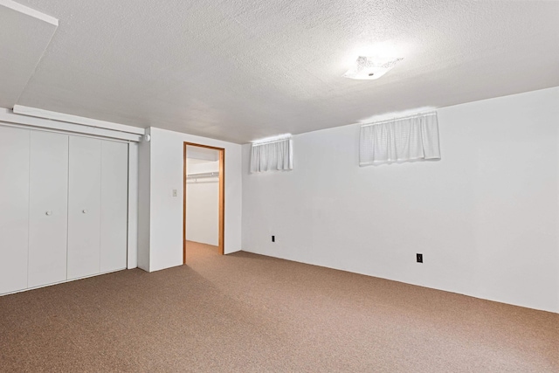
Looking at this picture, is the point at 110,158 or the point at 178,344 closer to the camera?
the point at 178,344

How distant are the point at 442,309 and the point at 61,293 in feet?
14.6

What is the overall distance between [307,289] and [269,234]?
1.97 meters

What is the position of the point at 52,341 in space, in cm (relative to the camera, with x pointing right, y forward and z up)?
(-188, 229, -128)

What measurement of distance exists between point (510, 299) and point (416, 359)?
1814 mm

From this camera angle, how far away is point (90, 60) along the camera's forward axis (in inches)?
85.5

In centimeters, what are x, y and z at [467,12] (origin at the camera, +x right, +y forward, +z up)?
(113, 166, 105)

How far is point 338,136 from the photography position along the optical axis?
448cm

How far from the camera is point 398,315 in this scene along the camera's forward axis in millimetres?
2760

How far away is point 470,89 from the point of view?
2875mm

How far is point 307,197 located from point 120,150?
321cm

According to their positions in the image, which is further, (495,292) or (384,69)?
(495,292)

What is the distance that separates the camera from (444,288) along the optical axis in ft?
11.3

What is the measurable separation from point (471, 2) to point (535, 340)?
105 inches

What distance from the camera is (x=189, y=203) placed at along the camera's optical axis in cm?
721

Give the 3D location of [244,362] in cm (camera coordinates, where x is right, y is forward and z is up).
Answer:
(-26, 201, -128)

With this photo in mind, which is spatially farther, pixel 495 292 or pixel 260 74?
pixel 495 292

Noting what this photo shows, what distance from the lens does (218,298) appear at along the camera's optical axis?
3.23m

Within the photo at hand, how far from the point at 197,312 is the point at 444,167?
11.0ft

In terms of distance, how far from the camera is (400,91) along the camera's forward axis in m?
2.91

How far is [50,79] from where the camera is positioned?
253 cm

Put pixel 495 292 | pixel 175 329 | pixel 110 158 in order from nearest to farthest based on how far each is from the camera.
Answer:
pixel 175 329, pixel 495 292, pixel 110 158

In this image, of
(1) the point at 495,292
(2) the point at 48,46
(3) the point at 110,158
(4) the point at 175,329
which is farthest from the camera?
(3) the point at 110,158
